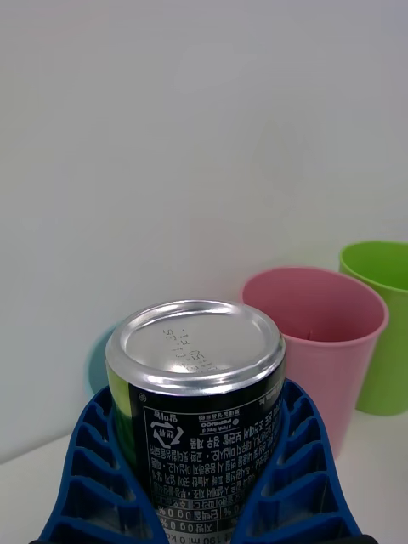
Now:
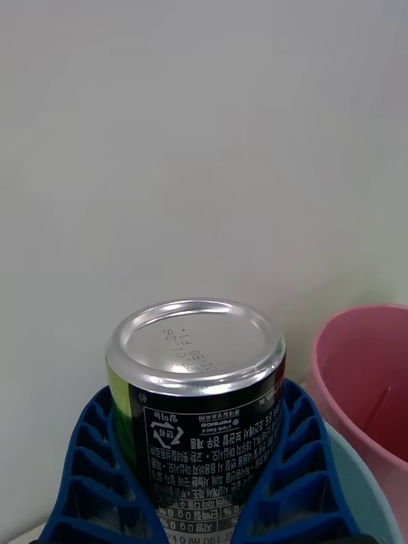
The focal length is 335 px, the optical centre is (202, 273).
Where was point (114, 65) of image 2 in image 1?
[114, 117]
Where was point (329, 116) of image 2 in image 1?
[255, 144]
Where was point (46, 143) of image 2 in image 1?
[74, 161]
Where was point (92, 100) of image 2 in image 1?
[101, 137]
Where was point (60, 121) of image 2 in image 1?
[83, 148]
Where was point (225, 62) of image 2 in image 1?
[181, 113]
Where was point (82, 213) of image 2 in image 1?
[94, 204]
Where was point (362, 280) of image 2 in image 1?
[301, 264]
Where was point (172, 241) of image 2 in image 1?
[151, 225]
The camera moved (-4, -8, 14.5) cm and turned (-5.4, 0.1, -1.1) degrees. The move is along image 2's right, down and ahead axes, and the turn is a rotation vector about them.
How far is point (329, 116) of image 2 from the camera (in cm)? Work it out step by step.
In image 1: (255, 144)
Lens distortion: small
Corrected for the turn = (255, 144) rotated by (5.4, -0.1, 1.1) degrees = (260, 107)
Shift in x = 260 - 329 = -69 px
Pixels from centre = 260 - 202 = 58 px
Depth = (focal length * move right - pixels from centre * move ahead) / shift = (335 * (-4) - 58 * 14.5) / (-69) = (-1340 - 841) / (-69) = -2181 / (-69) = 31.6 cm
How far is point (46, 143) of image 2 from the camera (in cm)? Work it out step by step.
In image 1: (74, 161)
Lens distortion: small
Corrected for the turn = (74, 161) rotated by (5.4, -0.1, 1.1) degrees = (71, 122)
Shift in x = 71 - 46 = 25 px
Pixels from centre = 71 - 202 = -131 px
Depth = (focal length * move right - pixels from centre * move ahead) / shift = (335 * (-4) - (-131) * 14.5) / 25 = (-1340 - (-1899.5)) / 25 = 559.5 / 25 = 22.4 cm
